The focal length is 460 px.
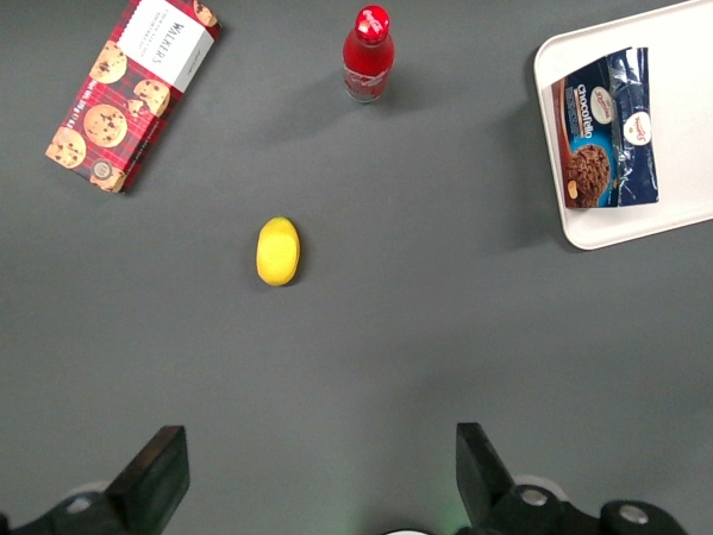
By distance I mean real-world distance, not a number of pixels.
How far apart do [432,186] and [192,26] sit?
33.1cm

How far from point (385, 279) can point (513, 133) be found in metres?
0.246

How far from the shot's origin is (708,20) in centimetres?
56.7

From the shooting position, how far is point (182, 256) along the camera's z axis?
0.590 m

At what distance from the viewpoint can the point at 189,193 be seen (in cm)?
57.6

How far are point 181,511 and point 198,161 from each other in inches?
19.55

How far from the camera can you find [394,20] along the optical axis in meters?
0.551

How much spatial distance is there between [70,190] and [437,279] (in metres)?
0.477

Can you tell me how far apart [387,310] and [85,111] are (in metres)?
0.431

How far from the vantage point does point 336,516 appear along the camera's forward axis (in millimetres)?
667

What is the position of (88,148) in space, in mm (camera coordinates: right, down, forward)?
(-308, -137, 528)

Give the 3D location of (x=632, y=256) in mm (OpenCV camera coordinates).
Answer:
(368, -15, 616)

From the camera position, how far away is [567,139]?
1.783 ft

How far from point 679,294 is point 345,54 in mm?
542

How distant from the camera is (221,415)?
2.075 feet

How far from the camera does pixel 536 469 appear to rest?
659 mm

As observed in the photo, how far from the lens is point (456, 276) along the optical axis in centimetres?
61.0

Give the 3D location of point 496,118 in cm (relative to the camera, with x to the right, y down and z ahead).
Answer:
(17.5, -18.6, 58.1)
